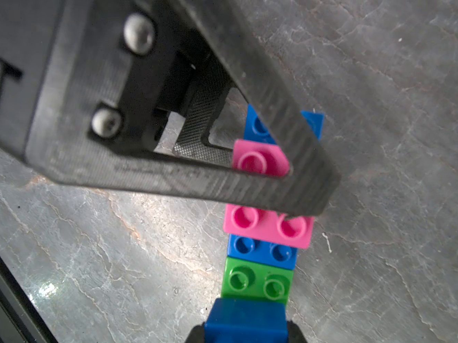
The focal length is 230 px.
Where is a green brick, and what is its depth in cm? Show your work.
Pixel: (254, 281)
Opposite edges: (223, 276), (290, 287)
Size in the image = √((290 − 223)² + (287 − 276)²) = 68 px
Actual size ≈ 2.8 cm
Distance from the camera = focal length × actual size ÷ size in the image = 230 × 2.8 ÷ 68 = 9.5 cm
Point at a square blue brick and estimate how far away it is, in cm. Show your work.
Pixel: (252, 250)
Opposite edges: (228, 245), (296, 259)
Size in the image = √((296 − 228)² + (259 − 245)²) = 69 px
Actual size ≈ 2.9 cm
Distance from the camera = focal length × actual size ÷ size in the image = 230 × 2.9 ÷ 69 = 9.7 cm
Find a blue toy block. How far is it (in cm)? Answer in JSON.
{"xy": [245, 324], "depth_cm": 8.4}
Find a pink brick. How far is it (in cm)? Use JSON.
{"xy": [259, 224], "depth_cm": 8.1}
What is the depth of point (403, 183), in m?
0.168
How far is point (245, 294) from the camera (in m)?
0.099
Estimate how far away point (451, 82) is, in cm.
15.9
